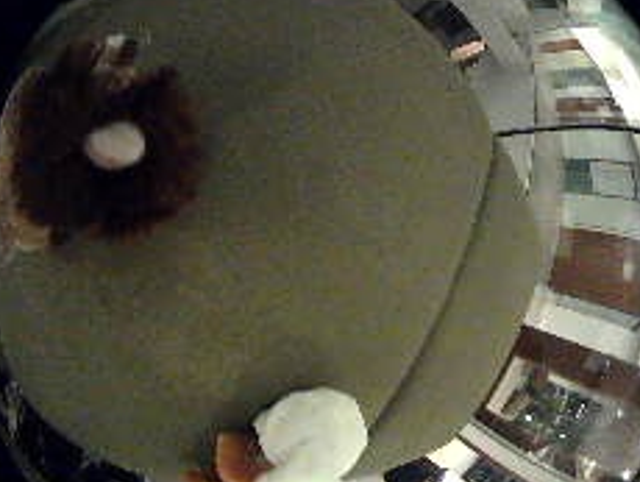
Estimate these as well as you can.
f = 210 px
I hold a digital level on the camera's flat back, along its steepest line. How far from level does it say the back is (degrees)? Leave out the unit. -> 23
